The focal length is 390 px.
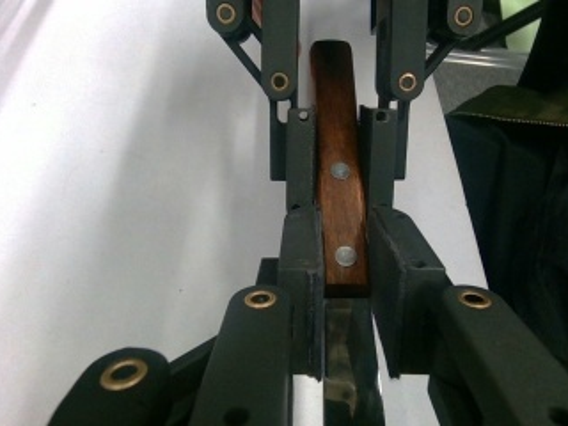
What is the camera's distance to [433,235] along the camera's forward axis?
17.5cm

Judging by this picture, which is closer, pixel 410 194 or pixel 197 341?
pixel 197 341

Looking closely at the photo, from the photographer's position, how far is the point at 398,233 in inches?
3.21

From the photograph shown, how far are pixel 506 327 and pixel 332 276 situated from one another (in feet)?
0.129

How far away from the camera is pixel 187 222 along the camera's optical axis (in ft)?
0.565

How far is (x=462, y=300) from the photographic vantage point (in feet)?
0.212

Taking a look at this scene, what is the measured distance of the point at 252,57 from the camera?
0.744 feet

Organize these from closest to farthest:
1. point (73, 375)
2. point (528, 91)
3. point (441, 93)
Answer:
point (73, 375) < point (528, 91) < point (441, 93)

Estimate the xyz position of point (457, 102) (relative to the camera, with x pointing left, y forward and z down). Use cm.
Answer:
(-47.6, 102.7, -30.5)

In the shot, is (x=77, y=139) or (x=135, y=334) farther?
(x=77, y=139)

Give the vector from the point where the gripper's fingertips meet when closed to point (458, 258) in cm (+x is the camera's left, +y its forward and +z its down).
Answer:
(-6.2, 5.7, 1.3)

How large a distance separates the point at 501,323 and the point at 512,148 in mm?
277

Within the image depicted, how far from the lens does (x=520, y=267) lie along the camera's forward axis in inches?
9.32

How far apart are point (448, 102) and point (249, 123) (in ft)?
3.219

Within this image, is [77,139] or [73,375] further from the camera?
[77,139]

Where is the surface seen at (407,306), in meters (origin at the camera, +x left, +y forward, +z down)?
(-0.023, 0.071, 0.017)

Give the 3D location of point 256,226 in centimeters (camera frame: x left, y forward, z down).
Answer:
(1.2, 17.3, 0.6)

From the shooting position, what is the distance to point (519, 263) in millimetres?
239

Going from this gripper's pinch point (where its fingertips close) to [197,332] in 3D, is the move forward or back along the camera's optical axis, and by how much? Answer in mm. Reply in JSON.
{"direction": "forward", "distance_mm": 37}

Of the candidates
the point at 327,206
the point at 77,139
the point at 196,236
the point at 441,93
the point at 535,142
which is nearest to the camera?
the point at 327,206

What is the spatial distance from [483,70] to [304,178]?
123.0cm

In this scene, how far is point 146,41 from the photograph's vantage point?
228 mm

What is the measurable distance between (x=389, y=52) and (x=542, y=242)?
0.640 ft

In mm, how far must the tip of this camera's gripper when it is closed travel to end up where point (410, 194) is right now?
87

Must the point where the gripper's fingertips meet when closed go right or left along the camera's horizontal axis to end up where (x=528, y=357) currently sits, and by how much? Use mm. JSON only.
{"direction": "right", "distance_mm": 18}

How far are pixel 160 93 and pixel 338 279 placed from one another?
6.46 inches

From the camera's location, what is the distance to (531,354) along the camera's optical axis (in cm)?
5.3
